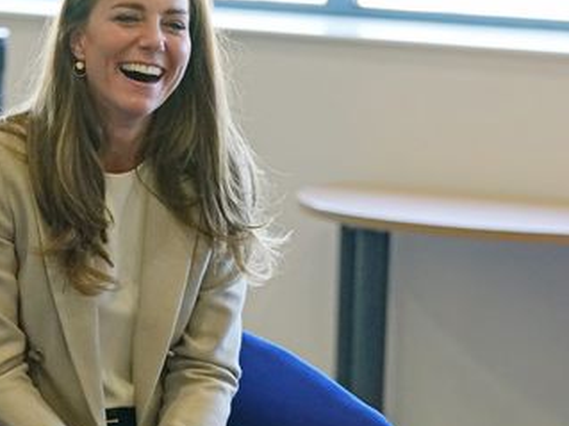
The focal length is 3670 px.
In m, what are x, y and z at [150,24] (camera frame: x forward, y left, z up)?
(5.29, 0.19, 0.27)

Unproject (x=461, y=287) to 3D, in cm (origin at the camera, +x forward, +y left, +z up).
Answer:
(770, -37, -16)

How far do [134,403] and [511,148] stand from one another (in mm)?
2376

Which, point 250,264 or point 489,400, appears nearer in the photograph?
point 250,264

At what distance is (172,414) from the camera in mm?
5267

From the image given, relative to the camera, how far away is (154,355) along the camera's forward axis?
5306mm

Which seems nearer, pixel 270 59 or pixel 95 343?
pixel 95 343

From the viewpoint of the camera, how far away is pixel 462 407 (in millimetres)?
7817

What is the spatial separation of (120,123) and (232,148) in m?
0.22

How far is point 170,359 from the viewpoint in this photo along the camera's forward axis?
5420 millimetres

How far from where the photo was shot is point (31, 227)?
203 inches

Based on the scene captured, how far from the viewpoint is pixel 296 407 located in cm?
537

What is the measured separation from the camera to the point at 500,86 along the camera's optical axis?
756cm

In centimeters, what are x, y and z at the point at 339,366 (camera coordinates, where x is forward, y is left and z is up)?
(745, -11, -31)

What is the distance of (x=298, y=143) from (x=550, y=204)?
65 cm

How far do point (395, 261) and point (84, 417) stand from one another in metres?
2.64

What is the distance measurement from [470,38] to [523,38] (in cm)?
14

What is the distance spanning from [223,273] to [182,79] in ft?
0.97

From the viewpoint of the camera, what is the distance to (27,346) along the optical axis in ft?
17.2

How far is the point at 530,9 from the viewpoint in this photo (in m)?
8.02

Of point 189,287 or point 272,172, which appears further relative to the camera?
point 272,172
